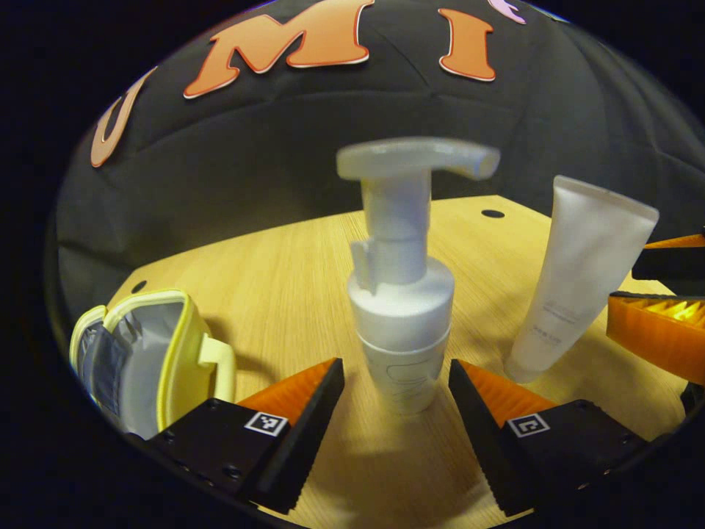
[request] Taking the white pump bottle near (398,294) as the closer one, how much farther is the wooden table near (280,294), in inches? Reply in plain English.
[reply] The wooden table near (280,294) is farther by 9.0 in.
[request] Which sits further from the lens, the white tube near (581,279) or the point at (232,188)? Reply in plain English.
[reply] The more distant is the point at (232,188).
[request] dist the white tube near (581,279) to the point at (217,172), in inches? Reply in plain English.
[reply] ~23.1 in
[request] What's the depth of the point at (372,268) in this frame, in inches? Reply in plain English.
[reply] About 3.5 in from the camera.
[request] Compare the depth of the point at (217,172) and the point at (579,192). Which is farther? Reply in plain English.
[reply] I think the point at (217,172).
